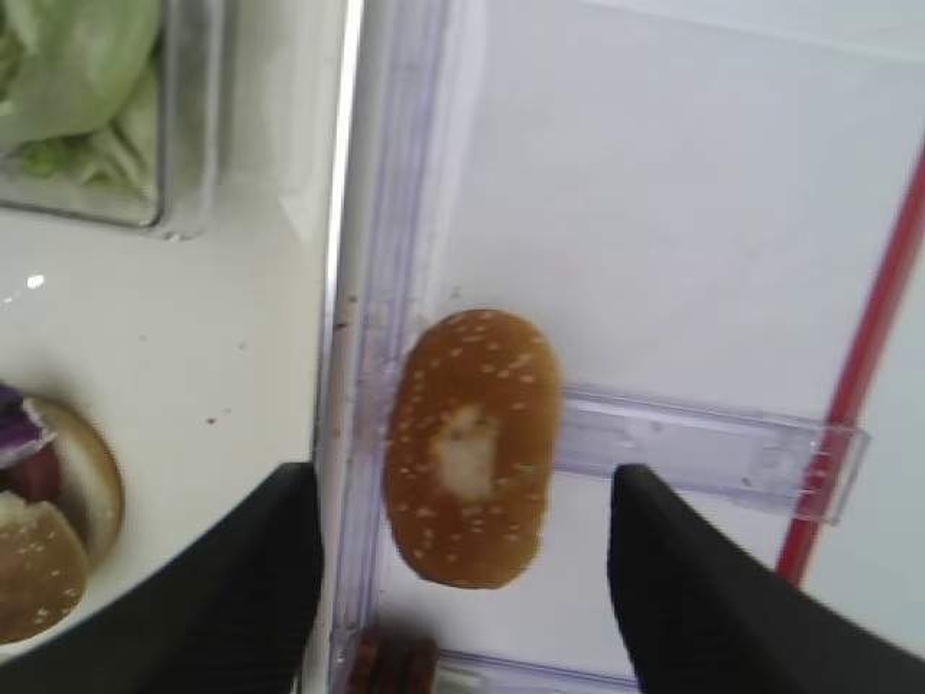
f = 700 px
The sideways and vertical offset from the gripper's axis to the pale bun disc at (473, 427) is 0.002 m right and 0.023 m down.
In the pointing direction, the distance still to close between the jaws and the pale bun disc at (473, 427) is 0.072 m.
